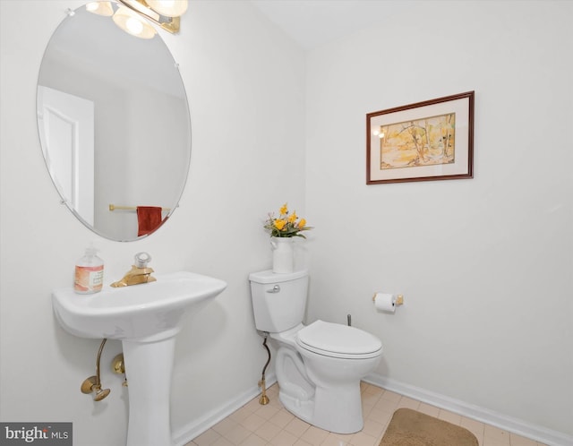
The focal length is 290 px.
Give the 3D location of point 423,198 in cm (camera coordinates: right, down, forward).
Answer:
(84, -15, 180)

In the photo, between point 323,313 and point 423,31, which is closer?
point 423,31

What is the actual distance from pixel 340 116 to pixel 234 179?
0.96 meters

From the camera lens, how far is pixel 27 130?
3.26 feet

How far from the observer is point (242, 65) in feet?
5.75

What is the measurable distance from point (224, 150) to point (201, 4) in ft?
2.41

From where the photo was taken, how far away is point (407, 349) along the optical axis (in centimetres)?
186

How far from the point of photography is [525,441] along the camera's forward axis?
4.83 feet

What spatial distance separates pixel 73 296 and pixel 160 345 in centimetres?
34

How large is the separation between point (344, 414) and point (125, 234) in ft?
4.56

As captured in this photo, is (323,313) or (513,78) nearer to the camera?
(513,78)

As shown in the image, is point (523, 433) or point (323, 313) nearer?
point (523, 433)

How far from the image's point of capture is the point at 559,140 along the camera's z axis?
1437 millimetres

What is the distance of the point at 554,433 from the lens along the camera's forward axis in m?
1.45

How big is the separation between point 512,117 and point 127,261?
78.9 inches

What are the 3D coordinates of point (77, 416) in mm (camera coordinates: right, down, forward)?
(-786, 729, 1107)

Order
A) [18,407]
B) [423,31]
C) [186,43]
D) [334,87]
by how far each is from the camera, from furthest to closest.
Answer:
[334,87]
[423,31]
[186,43]
[18,407]

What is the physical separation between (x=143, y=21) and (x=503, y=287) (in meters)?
2.18

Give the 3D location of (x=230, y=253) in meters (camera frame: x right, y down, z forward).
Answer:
(-0.32, 0.18, 1.69)

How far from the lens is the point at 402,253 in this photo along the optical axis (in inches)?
73.7

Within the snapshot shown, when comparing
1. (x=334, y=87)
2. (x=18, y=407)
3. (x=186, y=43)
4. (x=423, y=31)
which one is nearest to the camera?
(x=18, y=407)

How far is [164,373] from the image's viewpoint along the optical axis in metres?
1.12

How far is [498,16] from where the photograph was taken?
1.57 meters
